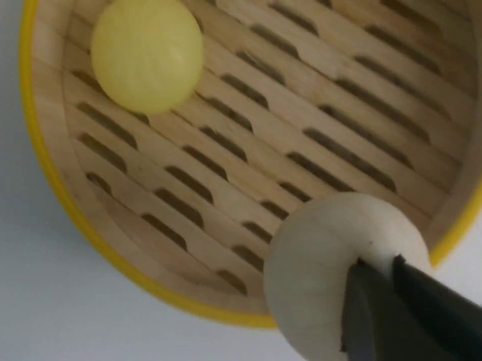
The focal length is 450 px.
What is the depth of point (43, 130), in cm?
23.3
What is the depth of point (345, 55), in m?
0.234
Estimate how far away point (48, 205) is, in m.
0.310
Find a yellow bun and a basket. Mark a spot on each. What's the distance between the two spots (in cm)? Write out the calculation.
Yellow bun: pixel (147, 49), depth ≈ 23.0 cm
Basket: pixel (350, 101), depth ≈ 23.4 cm
Gap across the image ≈ 10.6 cm
Depth gap = 23.4 − 23.0 = 0.4 cm
Straight-line distance = √(gap across the image² + depth gap²) = √(10.6² + 0.4²) = 10.6 cm
